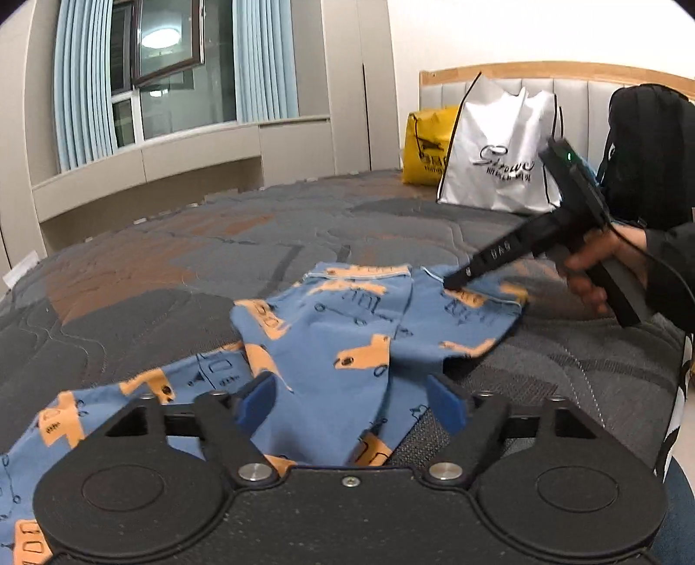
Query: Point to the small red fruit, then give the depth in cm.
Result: not found
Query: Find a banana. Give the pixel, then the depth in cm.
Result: not visible
Query: How far is the point at (404, 427) to the point at (147, 241)? (in cm) Just the number.
Result: 80.6
Query: So is the point at (367, 46) further from the camera than 300cm, would you say? Return a boolean.
Result: false
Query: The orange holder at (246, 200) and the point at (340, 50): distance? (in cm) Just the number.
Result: not in frame
Query: Judging by depth only, is the yellow bag nearer to the viewer than the point at (374, 49)? Return a boolean.
Result: true
Query: At which pixel can you see a quilted bed, and how far away, in cm?
Result: (183, 260), 53.3cm
